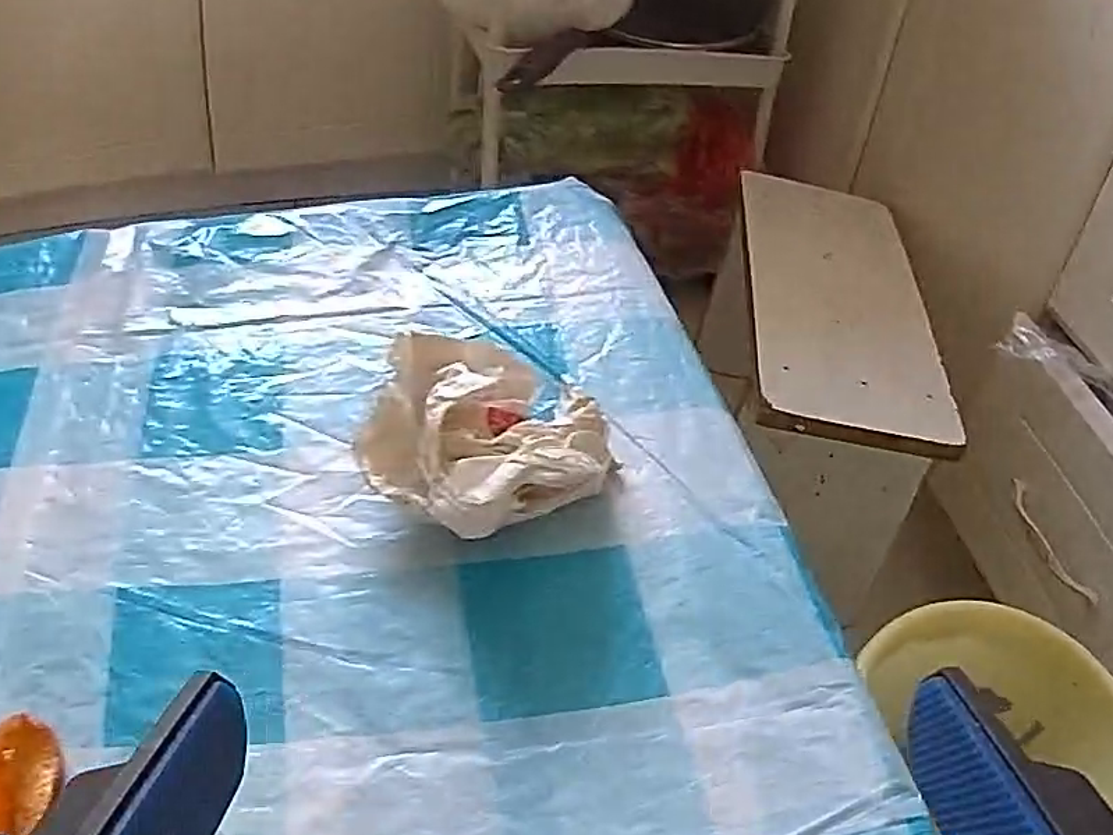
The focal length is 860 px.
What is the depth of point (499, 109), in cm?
87.9
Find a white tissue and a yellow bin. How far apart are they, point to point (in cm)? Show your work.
White tissue: at (450, 439), depth ~ 25.9 cm
Yellow bin: at (1062, 697), depth ~ 49.2 cm
Gap in the image plane ~ 40.5 cm
Depth gap = 49.2 - 25.9 = 23.3 cm
Distance = sqrt(gap in the image plane**2 + depth gap**2) = sqrt(40.5**2 + 23.3**2) = 46.7 cm
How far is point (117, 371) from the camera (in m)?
0.31
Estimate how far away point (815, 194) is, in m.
0.85
